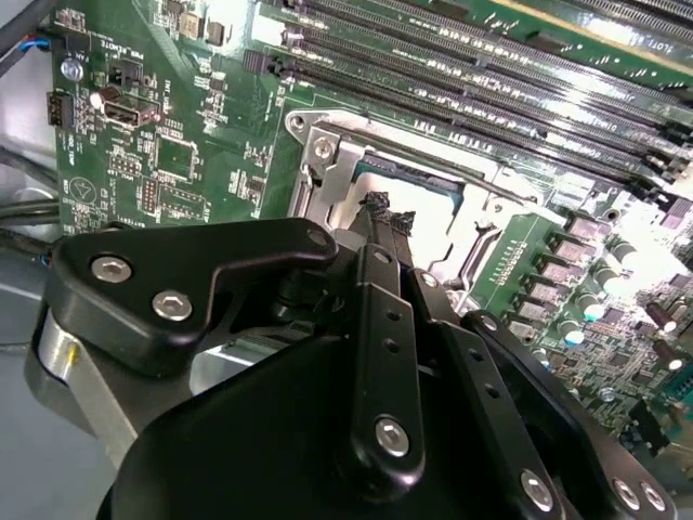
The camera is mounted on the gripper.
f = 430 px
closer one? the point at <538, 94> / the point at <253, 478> point at <253, 478>
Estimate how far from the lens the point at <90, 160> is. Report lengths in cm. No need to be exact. 18
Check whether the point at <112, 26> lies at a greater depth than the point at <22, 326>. No.
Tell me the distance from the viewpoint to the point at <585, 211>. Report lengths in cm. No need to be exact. 17
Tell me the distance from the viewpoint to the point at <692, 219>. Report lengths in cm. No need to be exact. 16
